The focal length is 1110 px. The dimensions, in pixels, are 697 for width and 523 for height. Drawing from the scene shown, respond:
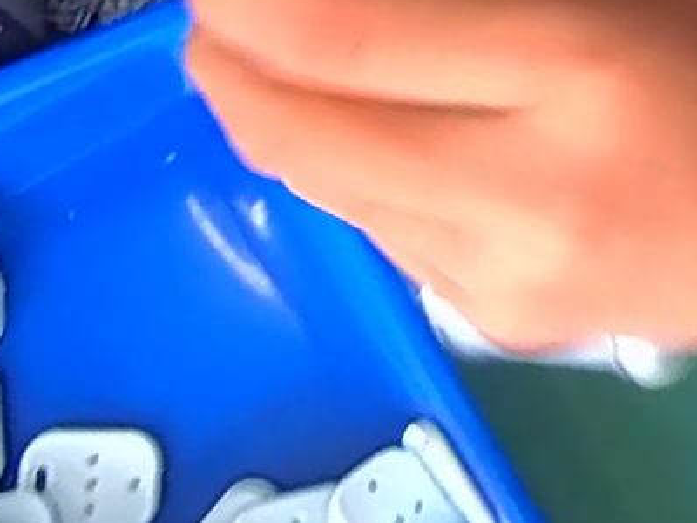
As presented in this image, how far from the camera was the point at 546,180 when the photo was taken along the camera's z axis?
16.9 cm

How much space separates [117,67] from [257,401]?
0.109 metres

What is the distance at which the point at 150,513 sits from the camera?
343mm

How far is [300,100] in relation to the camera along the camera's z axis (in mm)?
178

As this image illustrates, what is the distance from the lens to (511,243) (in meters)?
0.180

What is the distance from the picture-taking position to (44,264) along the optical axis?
362 mm

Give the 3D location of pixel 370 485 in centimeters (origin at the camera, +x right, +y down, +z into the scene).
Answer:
(0.8, 6.2, 32.8)

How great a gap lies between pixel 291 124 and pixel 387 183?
1.8 centimetres

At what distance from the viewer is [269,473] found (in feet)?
1.118

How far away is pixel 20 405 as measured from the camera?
1.161 feet

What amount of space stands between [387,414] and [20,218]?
5.07 inches

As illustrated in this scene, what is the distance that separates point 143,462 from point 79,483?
0.061ft

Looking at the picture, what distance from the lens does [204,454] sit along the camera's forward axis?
1.143 feet

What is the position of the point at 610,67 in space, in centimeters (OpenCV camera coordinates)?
(4.0, -2.9, 16.3)

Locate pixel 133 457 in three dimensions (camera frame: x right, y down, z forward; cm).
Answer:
(-6.0, 5.5, 34.6)

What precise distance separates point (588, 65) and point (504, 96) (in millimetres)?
14

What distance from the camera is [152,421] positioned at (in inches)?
13.87
